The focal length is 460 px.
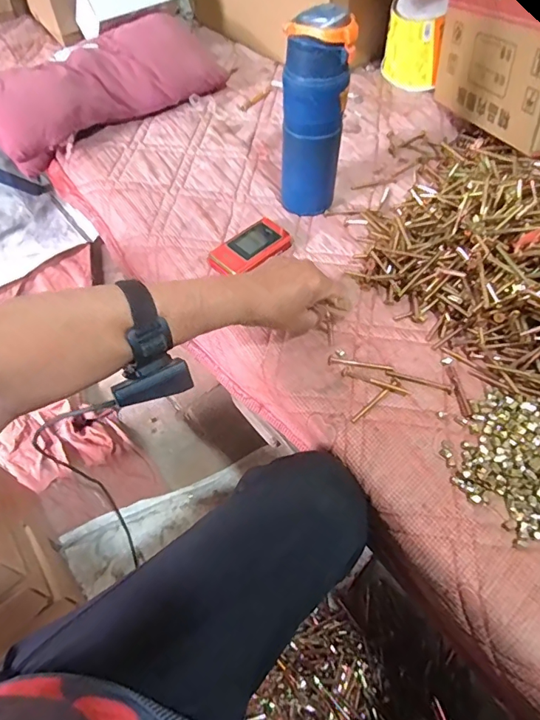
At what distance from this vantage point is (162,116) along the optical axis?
30.49 inches

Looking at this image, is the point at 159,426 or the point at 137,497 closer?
the point at 137,497

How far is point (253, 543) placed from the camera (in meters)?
0.394

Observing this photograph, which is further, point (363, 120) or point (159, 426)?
point (159, 426)

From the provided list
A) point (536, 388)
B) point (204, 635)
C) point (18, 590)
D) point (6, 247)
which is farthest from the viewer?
point (6, 247)

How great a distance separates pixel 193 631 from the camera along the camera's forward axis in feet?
1.222

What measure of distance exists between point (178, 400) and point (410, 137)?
27.18 inches

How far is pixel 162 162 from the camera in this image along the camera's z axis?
2.345 feet

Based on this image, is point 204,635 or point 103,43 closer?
point 204,635

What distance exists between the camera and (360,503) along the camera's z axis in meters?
0.426

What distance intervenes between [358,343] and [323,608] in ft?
1.654

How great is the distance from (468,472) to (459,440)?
0.036 m

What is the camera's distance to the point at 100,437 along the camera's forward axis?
3.159 ft

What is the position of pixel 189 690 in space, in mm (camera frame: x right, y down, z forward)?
(-66, 271, 374)

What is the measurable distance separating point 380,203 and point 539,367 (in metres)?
0.314

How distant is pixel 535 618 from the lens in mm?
365

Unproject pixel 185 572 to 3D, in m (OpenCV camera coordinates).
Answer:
(-0.073, 0.184, 0.397)

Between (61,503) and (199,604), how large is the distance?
0.639 meters

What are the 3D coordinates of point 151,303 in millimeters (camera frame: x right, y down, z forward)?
(-98, -46, 376)

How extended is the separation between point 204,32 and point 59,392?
940 millimetres

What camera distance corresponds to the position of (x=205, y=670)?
378 mm

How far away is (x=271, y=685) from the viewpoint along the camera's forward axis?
724 mm

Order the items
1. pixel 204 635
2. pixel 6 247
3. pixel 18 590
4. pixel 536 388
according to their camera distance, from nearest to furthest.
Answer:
pixel 204 635
pixel 536 388
pixel 18 590
pixel 6 247
